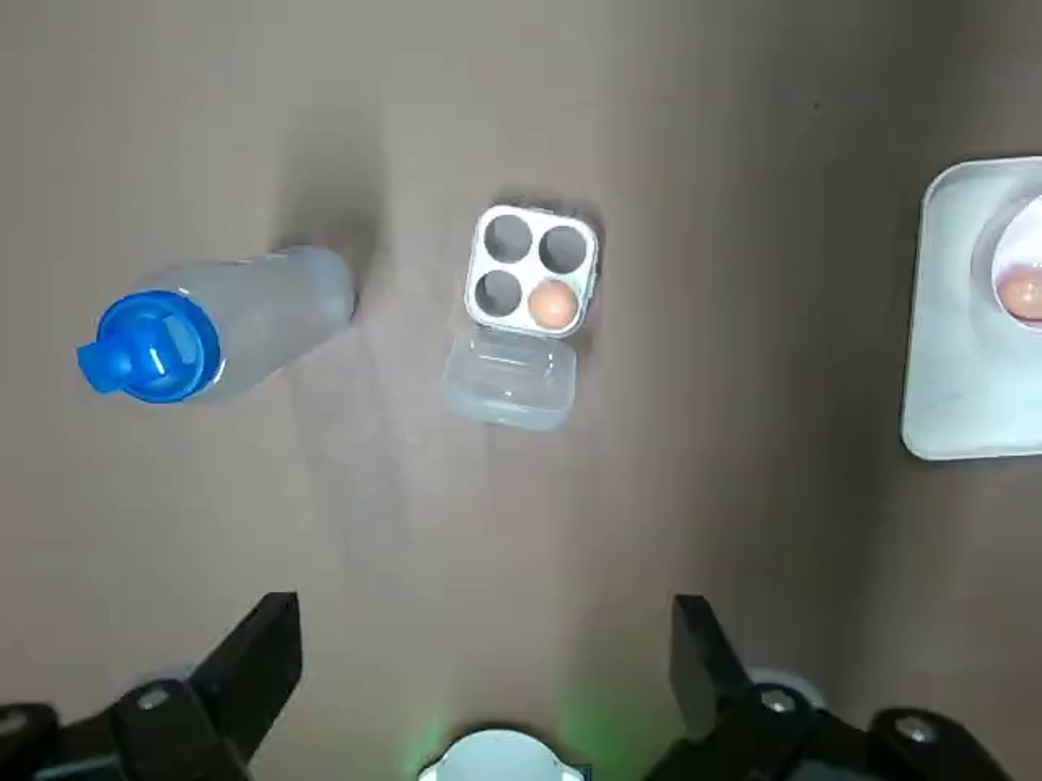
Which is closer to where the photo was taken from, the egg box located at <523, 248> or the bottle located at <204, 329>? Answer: bottle
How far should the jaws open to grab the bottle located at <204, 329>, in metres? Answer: 0.09
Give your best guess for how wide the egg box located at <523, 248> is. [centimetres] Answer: 11
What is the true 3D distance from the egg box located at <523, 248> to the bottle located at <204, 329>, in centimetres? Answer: 28
